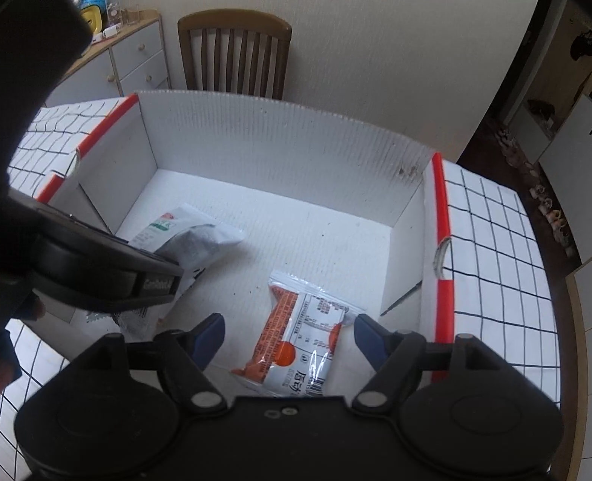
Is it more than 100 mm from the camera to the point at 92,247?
No
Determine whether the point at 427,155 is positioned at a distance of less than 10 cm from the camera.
No
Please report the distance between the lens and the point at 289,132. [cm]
About 22.6 cm from the camera.
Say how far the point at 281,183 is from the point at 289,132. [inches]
They're about 2.5 in apart.
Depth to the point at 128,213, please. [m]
Approximately 0.263 m.
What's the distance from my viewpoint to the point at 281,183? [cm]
27.7 cm or so.
